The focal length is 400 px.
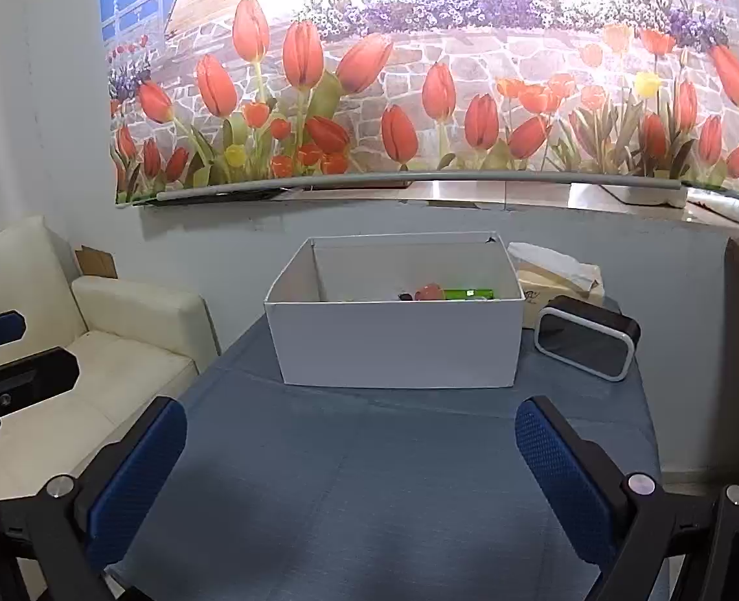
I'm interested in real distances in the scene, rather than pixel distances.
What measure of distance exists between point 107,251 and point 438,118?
3.640 feet

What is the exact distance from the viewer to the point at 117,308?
1.051m

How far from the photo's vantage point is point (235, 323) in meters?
1.022

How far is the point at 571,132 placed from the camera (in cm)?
56.3

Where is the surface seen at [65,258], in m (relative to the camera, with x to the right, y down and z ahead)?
(-1.129, -0.147, 1.159)

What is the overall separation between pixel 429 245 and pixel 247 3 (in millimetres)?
555

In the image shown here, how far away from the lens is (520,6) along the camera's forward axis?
46.9cm

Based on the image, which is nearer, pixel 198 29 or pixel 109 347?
pixel 198 29

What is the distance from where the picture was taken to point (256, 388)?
482mm

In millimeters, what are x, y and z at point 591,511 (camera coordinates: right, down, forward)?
(48, 45, 67)

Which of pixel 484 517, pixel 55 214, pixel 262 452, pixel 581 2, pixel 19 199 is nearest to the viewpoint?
pixel 484 517

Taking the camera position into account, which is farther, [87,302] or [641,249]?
[87,302]

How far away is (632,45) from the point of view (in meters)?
0.445

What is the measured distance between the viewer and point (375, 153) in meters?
0.667

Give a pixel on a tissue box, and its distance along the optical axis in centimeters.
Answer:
(554, 271), 47.9 centimeters

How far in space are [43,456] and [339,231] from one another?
2.836 ft

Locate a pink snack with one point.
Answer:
(428, 294)

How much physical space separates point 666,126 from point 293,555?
81.0 centimetres

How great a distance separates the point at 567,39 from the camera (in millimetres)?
477

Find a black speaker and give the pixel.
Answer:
(587, 336)
